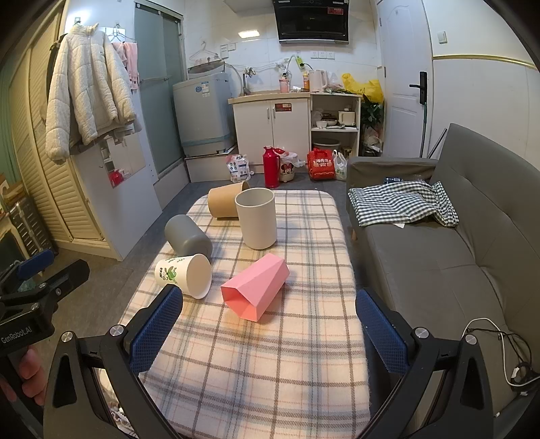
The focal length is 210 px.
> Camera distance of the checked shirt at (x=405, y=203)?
78.1 cm
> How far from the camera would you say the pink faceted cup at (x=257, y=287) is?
26.8 cm
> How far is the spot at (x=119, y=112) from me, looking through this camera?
78.5 cm
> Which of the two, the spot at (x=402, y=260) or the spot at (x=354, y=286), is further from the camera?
The spot at (x=402, y=260)
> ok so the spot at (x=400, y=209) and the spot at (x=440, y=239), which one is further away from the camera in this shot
The spot at (x=400, y=209)
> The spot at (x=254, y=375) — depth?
21.5 cm
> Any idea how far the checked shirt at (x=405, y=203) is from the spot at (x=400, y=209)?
4.7 cm
